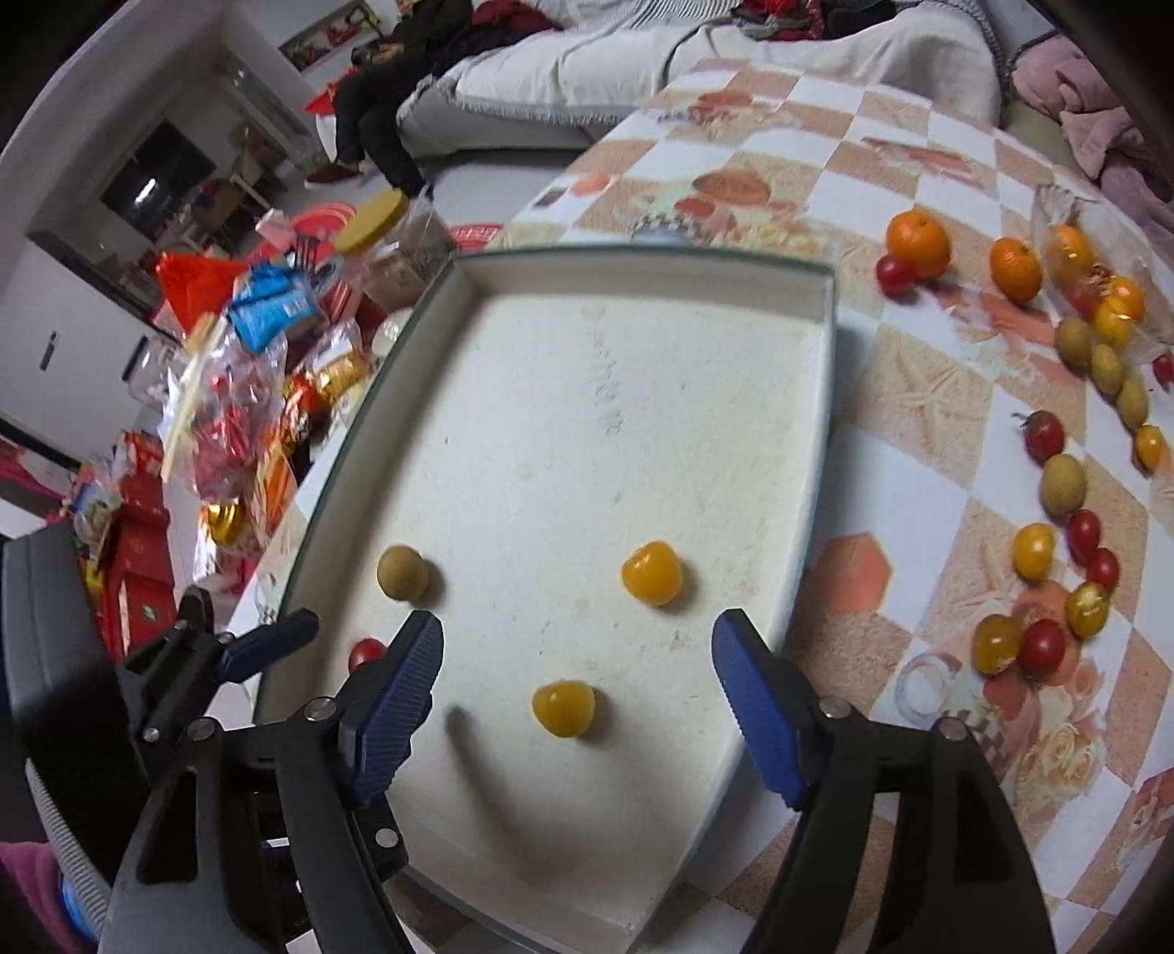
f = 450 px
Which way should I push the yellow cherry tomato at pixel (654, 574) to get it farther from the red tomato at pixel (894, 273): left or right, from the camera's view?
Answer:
Left.
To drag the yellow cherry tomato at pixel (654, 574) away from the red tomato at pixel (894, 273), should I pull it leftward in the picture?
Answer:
Yes.
